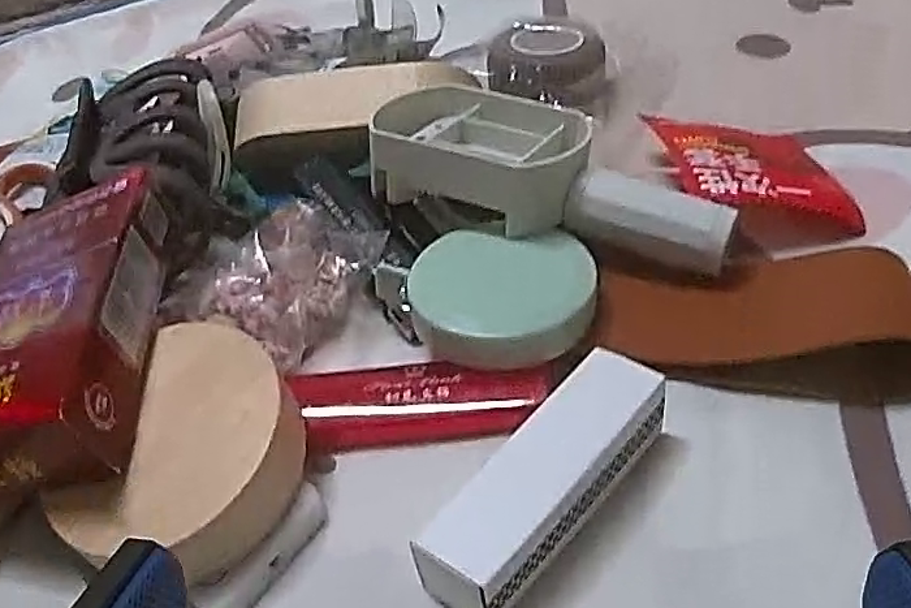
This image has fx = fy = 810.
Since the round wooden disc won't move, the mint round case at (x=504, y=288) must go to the left in the image to meet it.
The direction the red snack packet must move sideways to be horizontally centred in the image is left.
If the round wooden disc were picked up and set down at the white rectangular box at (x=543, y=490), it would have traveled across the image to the right.
